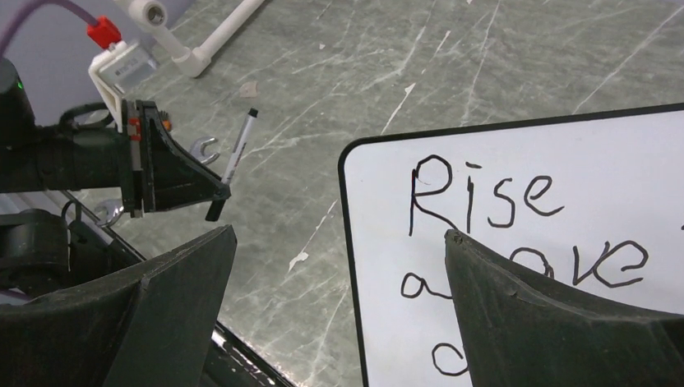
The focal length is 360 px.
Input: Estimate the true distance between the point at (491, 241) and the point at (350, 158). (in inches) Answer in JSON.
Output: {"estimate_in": 5.5}
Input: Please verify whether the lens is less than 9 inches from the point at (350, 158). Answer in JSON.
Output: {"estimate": false}
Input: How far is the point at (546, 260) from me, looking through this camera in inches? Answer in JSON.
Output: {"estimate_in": 11.5}
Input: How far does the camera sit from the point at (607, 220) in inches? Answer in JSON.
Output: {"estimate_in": 10.9}
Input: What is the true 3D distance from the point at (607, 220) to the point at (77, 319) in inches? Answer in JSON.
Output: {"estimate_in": 13.2}
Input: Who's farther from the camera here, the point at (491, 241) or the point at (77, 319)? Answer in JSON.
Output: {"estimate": "point at (491, 241)"}
